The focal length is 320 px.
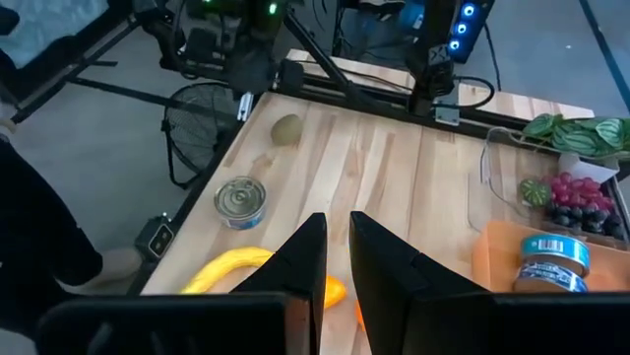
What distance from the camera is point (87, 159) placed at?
1698mm

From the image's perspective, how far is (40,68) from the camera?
6.431 ft

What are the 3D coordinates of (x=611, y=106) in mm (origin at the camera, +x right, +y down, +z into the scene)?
(2000, -458, 2118)

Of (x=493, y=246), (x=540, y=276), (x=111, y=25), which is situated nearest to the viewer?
(x=540, y=276)

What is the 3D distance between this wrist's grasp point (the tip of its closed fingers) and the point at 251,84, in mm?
398

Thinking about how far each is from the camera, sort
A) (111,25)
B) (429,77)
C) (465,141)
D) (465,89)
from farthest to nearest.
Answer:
(111,25), (465,89), (465,141), (429,77)

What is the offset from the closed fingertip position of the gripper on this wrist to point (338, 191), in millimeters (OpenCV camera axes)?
(36, 13, 487)

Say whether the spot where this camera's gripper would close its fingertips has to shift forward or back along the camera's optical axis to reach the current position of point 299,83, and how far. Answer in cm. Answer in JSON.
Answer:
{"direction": "forward", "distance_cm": 41.9}

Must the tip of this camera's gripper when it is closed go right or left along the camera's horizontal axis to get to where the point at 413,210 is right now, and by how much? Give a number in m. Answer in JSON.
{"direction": "right", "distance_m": 0.171}

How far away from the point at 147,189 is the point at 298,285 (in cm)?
173.4

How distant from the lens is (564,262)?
443 millimetres

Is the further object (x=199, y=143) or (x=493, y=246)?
(x=199, y=143)

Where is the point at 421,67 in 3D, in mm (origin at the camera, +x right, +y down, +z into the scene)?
(207, -203, 606)

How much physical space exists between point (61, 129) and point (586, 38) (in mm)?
3888

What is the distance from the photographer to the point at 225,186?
542mm

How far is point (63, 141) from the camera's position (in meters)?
1.769

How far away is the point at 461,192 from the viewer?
60.4cm

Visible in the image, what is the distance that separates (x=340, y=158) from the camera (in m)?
0.645

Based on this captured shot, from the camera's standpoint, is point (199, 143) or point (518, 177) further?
point (199, 143)

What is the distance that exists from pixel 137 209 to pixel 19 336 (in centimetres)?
61.0

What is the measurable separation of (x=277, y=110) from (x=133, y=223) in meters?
1.127

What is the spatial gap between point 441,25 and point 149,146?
5.424 feet

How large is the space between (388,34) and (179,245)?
2.143 m

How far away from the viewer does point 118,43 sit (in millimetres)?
2341

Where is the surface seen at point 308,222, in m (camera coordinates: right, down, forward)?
(-0.001, 0.014, 0.094)

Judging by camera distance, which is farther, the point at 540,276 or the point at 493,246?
the point at 493,246

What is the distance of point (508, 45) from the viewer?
8.304 feet
